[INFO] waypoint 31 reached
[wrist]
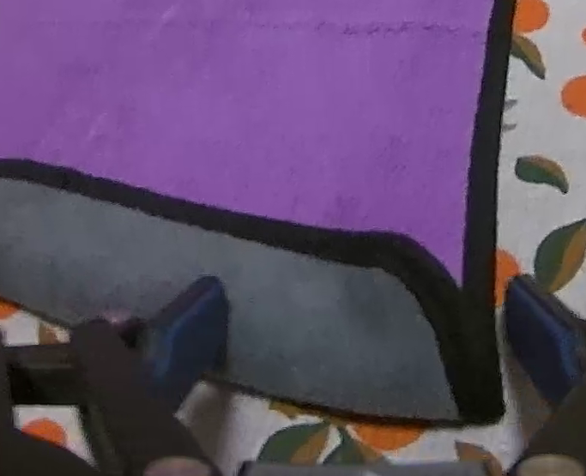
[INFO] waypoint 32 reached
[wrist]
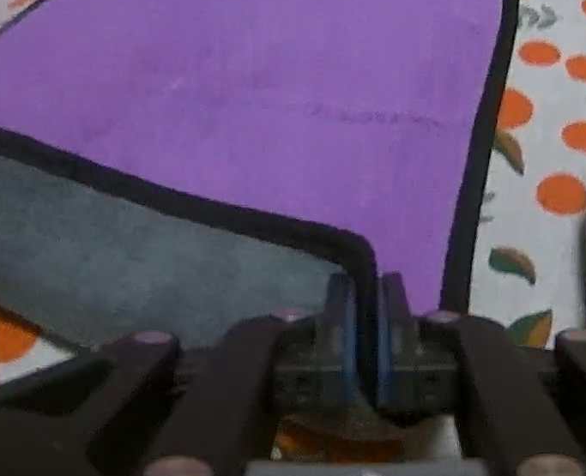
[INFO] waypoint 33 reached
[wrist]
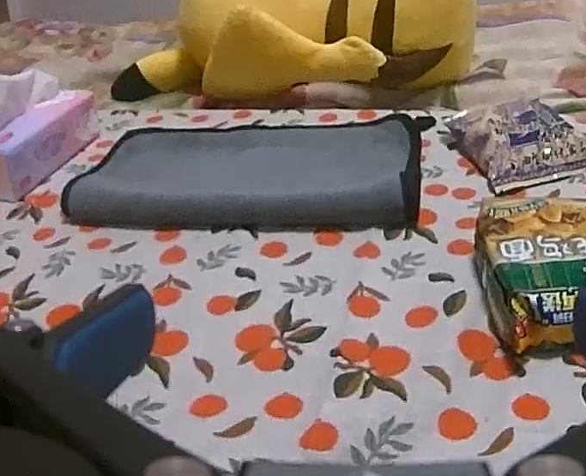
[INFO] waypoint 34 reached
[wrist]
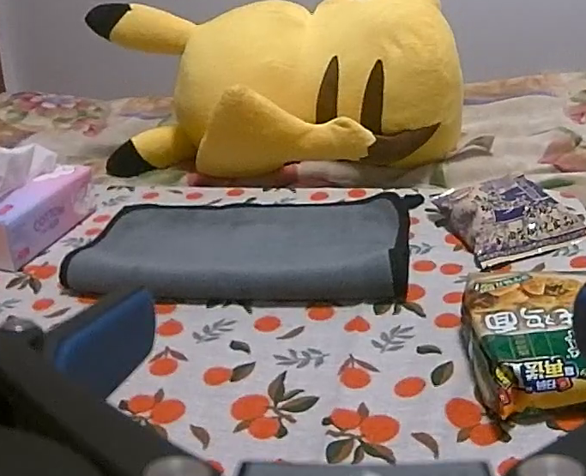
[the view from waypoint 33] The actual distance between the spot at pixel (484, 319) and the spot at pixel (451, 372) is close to 2.1in.
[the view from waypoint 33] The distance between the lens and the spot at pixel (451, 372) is 13.3in.
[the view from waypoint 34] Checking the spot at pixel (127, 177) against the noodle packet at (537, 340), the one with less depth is the noodle packet at (537, 340).
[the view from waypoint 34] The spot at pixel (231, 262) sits 21.3in from the camera.
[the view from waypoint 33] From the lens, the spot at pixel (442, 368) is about 13.4in away.
